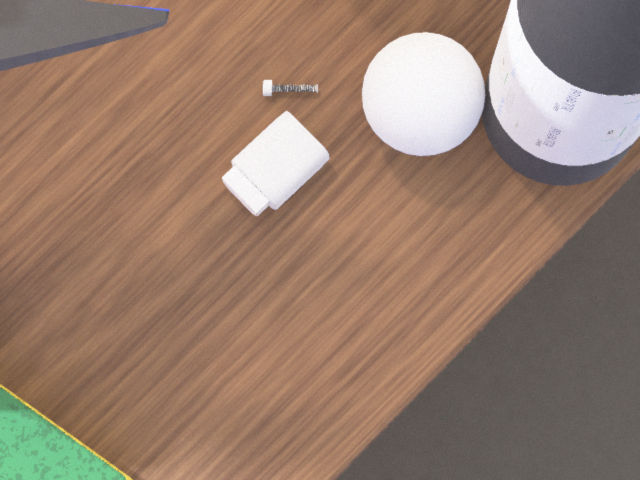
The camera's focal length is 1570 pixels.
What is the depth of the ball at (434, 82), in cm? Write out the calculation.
True size ~ 5.5 cm
Edge pixels: (380, 137), (466, 51)
Size in the image = sqrt((466 - 380)**2 + (137 - 51)**2) = 122 px
Distance from the camera = focal length * true size / size in the image = 1570 * 5.5 / 122 = 70.8 cm
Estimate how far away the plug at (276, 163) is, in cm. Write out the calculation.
True size ~ 4.5 cm
Edge pixels: (239, 198), (309, 133)
Size in the image = sqrt((309 - 239)**2 + (198 - 133)**2) = 96 px
Distance from the camera = focal length * true size / size in the image = 1570 * 4.5 / 96 = 73.6 cm
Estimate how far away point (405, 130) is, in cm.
70.6
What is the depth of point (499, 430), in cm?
135.5
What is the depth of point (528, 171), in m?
0.736
